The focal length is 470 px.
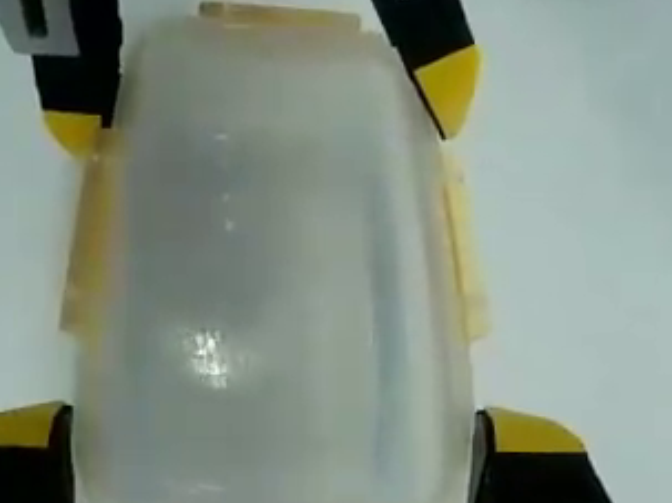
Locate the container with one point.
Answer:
(273,284)

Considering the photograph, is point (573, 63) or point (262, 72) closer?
point (262, 72)

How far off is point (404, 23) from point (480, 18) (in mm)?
237

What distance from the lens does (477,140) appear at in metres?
0.252

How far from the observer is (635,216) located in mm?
266

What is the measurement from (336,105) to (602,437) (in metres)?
0.222

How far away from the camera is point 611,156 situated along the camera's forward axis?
279mm

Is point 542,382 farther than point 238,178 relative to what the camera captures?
Yes

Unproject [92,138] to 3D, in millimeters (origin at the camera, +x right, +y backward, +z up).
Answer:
(-75, -127, 34)

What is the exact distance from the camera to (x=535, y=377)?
0.694 feet

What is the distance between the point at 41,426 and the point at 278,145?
5.60 inches

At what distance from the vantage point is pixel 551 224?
0.245 meters

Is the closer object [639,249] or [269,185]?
[269,185]

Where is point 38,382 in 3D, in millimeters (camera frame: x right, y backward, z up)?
(-118, -159, -59)

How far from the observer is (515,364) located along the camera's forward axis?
0.694 feet

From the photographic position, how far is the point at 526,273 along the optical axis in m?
0.230

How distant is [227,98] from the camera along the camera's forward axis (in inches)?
7.49

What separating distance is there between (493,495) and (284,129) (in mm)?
160
